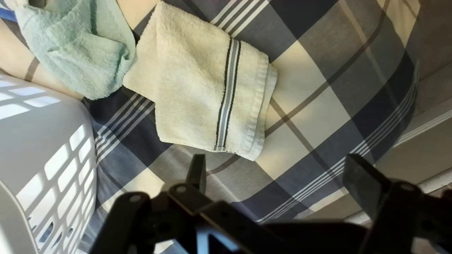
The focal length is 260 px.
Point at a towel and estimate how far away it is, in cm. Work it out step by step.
Location: (204, 75)
Edges: (136, 58), (264, 119)
Span in pixels = sqrt((264 - 136)**2 + (119 - 58)**2) = 142 px
True span ~ 20.3 cm
Distance from the camera = focal length * true span / span in pixels = 260 * 20.3 / 142 = 37.2 cm
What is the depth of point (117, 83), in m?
0.384
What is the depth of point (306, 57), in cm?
35.5
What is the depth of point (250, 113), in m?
0.376
